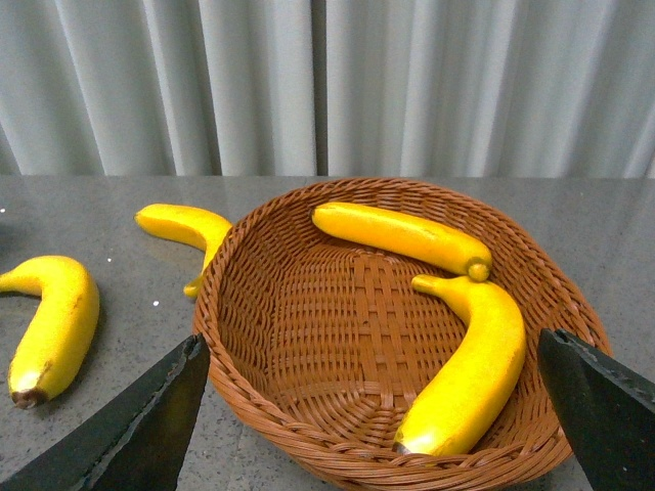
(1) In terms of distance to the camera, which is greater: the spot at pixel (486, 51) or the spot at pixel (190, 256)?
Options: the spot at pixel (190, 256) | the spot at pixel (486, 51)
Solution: the spot at pixel (486, 51)
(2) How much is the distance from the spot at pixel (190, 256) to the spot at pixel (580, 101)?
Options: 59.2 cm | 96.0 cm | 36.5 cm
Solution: 59.2 cm
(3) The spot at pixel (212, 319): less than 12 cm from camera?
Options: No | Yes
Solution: No
